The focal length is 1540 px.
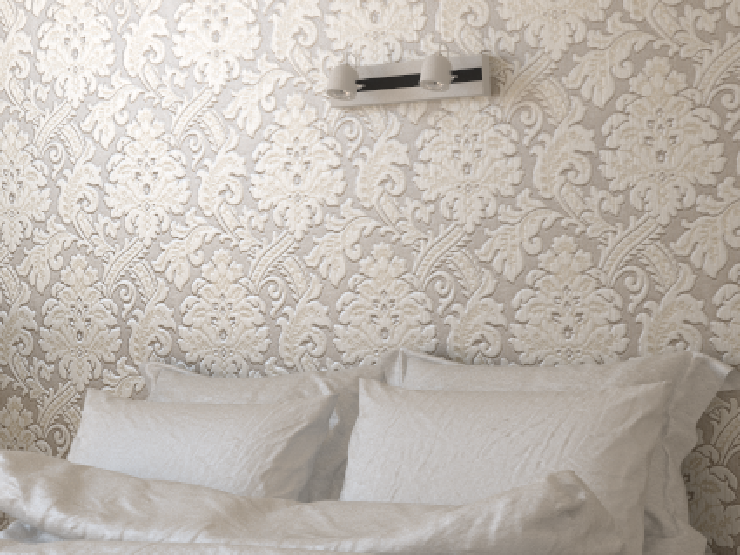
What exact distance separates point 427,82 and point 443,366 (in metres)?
0.49

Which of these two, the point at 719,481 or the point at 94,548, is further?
the point at 719,481

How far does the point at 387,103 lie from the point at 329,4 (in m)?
0.24

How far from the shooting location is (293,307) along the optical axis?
2.92 meters

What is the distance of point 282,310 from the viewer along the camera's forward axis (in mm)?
2934

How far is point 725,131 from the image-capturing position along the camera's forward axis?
2423mm

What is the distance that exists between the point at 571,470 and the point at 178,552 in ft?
1.84

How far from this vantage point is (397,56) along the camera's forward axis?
277 centimetres

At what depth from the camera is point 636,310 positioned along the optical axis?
2523 mm

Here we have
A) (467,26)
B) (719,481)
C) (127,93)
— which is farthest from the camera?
(127,93)

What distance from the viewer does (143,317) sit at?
3.13 meters

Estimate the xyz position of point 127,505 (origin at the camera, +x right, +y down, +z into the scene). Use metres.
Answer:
(-0.37, 0.35, 2.48)

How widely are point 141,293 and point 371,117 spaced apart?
640mm

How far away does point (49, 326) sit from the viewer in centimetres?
327

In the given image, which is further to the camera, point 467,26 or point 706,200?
point 467,26

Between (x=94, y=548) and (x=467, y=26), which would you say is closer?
(x=94, y=548)

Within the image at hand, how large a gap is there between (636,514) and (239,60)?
4.11 feet

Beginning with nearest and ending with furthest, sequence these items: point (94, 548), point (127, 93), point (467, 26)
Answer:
1. point (94, 548)
2. point (467, 26)
3. point (127, 93)

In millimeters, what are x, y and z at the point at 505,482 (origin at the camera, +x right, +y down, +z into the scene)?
(199, 298, 2267)

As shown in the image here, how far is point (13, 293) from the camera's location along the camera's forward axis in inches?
131

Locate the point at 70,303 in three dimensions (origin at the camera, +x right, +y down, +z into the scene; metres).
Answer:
(-0.61, 0.05, 3.24)

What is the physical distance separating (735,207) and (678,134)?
156 millimetres

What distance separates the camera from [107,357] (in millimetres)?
3186
